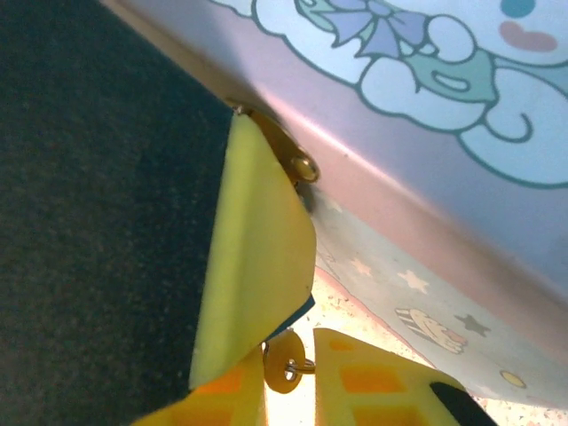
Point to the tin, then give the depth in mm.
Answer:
(426, 133), 61 mm

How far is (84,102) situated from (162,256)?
1.8 centimetres

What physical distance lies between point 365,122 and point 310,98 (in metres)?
0.011

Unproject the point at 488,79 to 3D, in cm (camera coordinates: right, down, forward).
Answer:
(3.8, -2.5, 6.4)

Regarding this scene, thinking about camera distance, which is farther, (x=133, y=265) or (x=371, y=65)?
(x=371, y=65)

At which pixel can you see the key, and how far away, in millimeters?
(286, 366), 87 millimeters

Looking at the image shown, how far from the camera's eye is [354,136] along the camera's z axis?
0.200 feet

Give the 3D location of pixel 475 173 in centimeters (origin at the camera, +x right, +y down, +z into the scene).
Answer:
(3.2, -0.7, 5.8)

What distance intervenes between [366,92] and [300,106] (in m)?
0.012

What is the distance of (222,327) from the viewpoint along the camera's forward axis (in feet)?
0.148

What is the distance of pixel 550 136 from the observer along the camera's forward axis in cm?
5.9

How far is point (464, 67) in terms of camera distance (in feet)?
0.214

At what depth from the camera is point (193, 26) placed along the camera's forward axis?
0.067m

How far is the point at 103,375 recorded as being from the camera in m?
0.037

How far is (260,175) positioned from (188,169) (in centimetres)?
1.1

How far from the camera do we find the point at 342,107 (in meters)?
0.062

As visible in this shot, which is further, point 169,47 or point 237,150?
point 169,47

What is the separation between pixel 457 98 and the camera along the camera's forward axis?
6.3 centimetres
